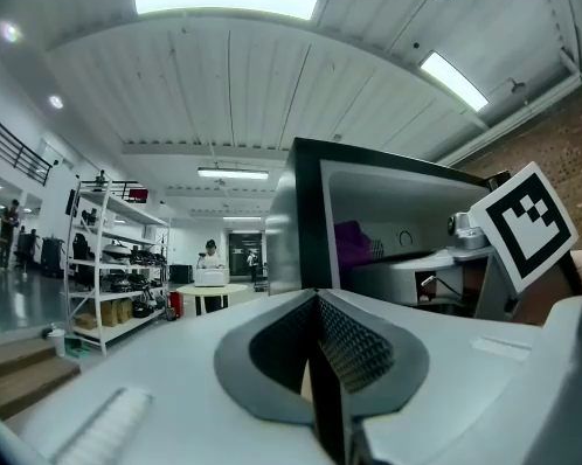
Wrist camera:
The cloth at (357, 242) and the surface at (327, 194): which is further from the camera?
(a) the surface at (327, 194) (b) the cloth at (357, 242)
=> (b)
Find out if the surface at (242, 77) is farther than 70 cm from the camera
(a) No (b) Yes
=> (b)
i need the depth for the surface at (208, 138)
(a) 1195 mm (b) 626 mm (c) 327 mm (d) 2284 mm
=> (d)
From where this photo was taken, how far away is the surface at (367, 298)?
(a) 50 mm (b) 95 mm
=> (b)
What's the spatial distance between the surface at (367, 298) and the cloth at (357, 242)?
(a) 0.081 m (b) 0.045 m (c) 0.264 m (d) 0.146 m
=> (a)
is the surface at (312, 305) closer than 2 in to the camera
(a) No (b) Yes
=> (a)
